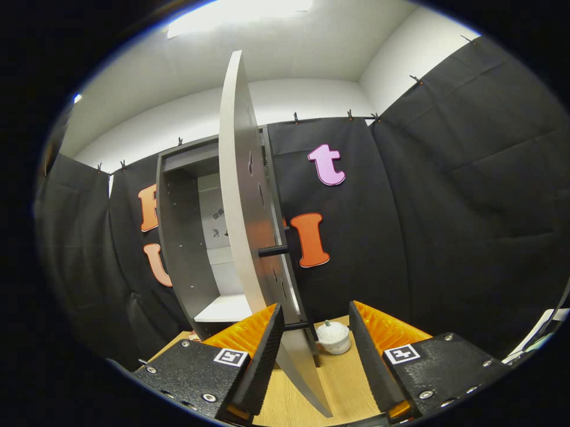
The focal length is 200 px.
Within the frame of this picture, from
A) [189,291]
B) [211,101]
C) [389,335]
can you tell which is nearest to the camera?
[389,335]

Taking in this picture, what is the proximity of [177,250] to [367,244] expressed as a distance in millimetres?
861

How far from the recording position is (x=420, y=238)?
32.07 inches

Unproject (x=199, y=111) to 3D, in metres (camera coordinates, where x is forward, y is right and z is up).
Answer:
(1.228, -0.735, 0.934)

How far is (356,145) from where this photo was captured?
0.99 m

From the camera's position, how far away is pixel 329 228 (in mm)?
928

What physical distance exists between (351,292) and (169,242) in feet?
2.86

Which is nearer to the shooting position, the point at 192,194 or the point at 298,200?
the point at 192,194

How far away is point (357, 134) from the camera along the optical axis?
39.45 inches

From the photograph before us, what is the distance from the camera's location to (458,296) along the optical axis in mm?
556

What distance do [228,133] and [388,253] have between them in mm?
995

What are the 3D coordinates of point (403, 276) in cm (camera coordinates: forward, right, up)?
(85.5, 64.7, -40.3)

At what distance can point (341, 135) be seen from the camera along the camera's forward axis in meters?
1.01

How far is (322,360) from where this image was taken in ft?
1.42

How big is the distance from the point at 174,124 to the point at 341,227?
152.6cm

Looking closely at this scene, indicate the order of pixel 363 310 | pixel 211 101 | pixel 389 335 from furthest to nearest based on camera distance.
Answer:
pixel 211 101
pixel 363 310
pixel 389 335

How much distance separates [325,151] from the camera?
992 mm

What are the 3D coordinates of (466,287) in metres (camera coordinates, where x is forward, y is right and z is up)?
(0.518, 0.844, -0.406)

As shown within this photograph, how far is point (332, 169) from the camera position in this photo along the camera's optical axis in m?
0.97

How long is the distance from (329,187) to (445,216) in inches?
24.70

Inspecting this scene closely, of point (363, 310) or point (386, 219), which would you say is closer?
point (363, 310)

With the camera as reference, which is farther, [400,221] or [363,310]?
[400,221]

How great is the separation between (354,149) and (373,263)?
73.3 centimetres
